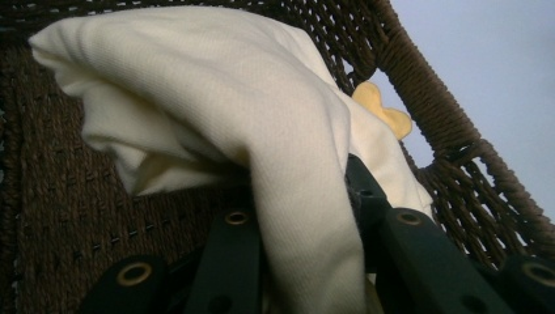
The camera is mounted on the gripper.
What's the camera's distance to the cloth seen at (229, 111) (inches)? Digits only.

2.4

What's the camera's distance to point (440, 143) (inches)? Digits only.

6.8

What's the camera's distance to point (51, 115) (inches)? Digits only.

8.5

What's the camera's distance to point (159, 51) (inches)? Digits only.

2.6

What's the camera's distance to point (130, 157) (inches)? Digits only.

3.1

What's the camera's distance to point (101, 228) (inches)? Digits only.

7.5

